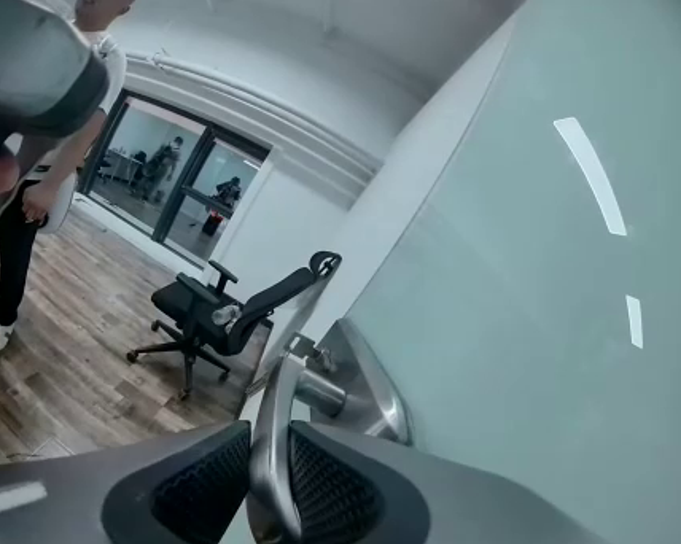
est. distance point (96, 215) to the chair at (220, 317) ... 2.45 meters.
